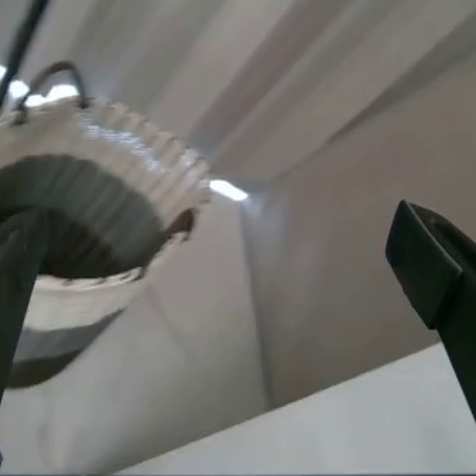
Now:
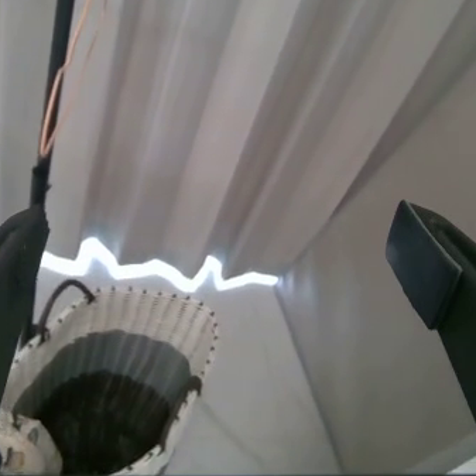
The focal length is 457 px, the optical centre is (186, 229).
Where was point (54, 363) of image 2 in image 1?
[15, 169]
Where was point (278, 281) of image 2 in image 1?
[247, 199]
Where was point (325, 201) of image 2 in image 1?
[325, 126]
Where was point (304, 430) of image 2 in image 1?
[239, 342]
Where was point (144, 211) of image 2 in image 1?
[141, 70]
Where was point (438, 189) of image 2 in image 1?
[450, 136]
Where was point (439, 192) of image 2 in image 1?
[451, 139]
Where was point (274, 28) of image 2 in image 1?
out of view
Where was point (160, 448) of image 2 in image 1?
[141, 269]
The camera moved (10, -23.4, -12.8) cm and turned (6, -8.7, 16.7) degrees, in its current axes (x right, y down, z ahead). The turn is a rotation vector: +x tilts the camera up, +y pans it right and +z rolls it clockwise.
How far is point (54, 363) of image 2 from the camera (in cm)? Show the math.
Same point in image 1: (15, 169)
Lens distortion: small
Corrected for the turn = (15, 169) rotated by (-6, 8.7, -16.7) degrees = (87, 258)
Shift in y = 258 − 363 = -105 px
Pixels from centre = 258 − 229 = 29 px
Depth = (focal length × move down − pixels from centre × move ahead) / shift = (457 × (-23.4) − 29 × (-12.8)) / (-105) = (-10693.8 − (-371.2)) / (-105) = -10322.6 / (-105) = 98.3 cm
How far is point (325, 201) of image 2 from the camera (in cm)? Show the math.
Same point in image 1: (325, 126)
Lens distortion: small
Corrected for the turn = (325, 126) rotated by (-6, 8.7, -16.7) degrees = (369, 124)
Shift in y = 124 − 201 = -77 px
Pixels from centre = 124 − 229 = -105 px
Depth = (focal length × move down − pixels from centre × move ahead) / shift = (457 × (-23.4) − (-105) × (-12.8)) / (-77) = (-10693.8 − 1344) / (-77) = -12037.8 / (-77) = 156.3 cm
